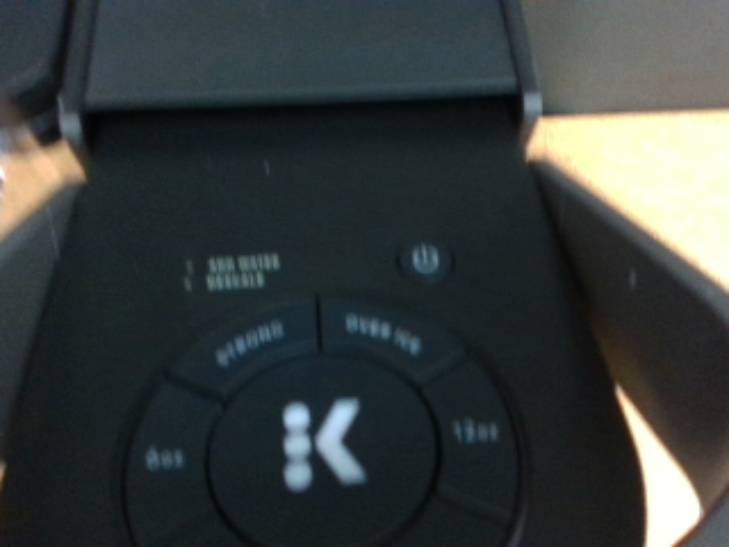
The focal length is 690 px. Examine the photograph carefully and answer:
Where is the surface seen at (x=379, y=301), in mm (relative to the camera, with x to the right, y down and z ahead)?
(1, 6, 138)

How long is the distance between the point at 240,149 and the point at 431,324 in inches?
2.29

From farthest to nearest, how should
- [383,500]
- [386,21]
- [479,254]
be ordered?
[386,21]
[479,254]
[383,500]

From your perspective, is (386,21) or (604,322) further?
(386,21)

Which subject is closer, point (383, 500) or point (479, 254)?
point (383, 500)

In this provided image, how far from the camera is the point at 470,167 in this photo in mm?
153

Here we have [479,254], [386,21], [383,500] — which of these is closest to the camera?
[383,500]

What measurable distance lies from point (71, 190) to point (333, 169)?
5.5 cm

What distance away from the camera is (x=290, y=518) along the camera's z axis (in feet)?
0.394

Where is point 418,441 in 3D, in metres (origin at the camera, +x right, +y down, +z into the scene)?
(0.008, 0.030, 0.127)

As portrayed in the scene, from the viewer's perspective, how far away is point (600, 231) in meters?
0.137

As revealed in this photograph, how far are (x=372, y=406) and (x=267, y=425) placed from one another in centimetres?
1.9

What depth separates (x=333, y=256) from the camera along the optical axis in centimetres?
14.3

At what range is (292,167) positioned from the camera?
15.2cm

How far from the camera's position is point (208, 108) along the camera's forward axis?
0.157 metres

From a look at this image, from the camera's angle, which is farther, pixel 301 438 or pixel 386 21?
pixel 386 21

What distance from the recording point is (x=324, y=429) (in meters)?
0.127

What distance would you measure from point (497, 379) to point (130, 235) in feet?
0.260

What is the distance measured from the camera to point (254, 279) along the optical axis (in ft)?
0.460

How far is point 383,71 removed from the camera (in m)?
0.159

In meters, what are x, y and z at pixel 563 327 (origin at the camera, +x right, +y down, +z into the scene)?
(0.037, 0.011, 0.138)

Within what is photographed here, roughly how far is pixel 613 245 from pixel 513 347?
2.7cm

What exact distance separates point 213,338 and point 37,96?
7.4 centimetres
